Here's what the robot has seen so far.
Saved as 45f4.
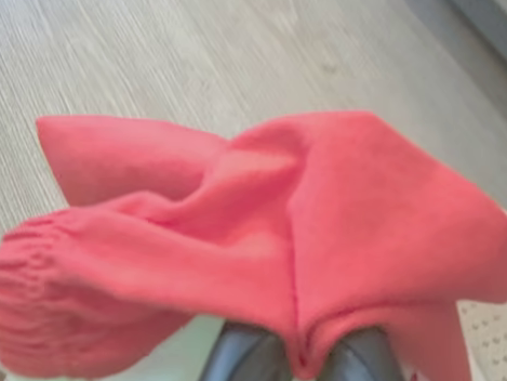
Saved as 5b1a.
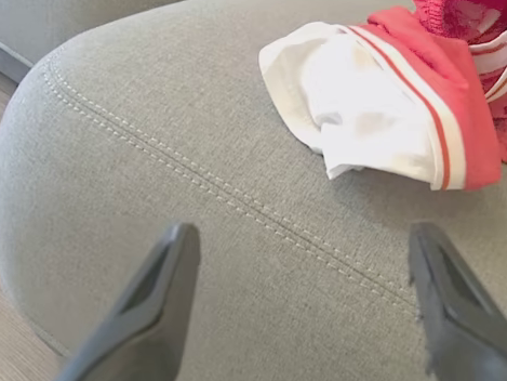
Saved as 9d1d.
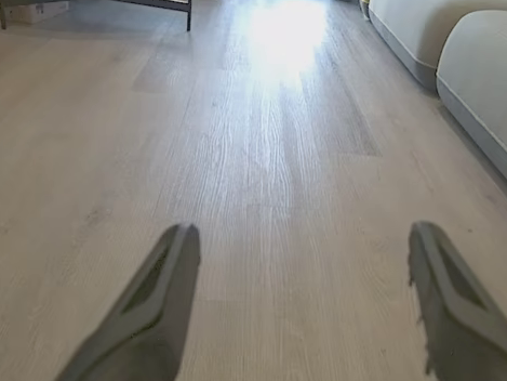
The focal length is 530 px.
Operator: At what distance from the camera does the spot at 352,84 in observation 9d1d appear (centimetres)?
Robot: 189.2
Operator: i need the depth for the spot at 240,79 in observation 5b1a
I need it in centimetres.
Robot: 35.6
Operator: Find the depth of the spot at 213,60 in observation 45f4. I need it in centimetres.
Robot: 51.0
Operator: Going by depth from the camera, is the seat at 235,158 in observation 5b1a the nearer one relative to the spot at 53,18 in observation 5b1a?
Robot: yes
